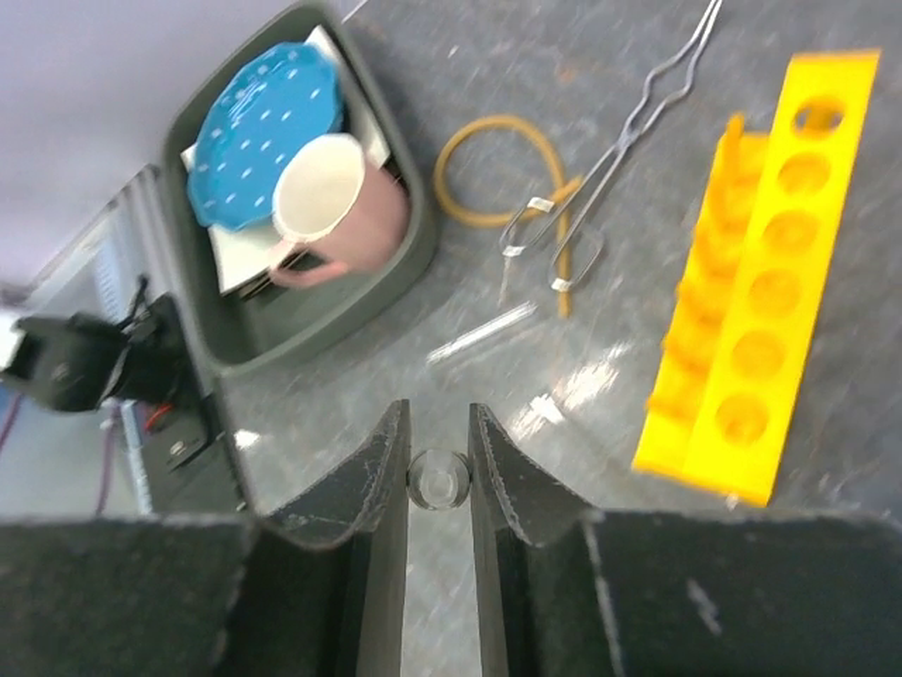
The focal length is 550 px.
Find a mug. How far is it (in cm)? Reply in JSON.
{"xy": [324, 203], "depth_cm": 42.7}
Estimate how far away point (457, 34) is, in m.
0.528
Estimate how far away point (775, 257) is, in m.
0.270
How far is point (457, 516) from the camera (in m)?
0.412
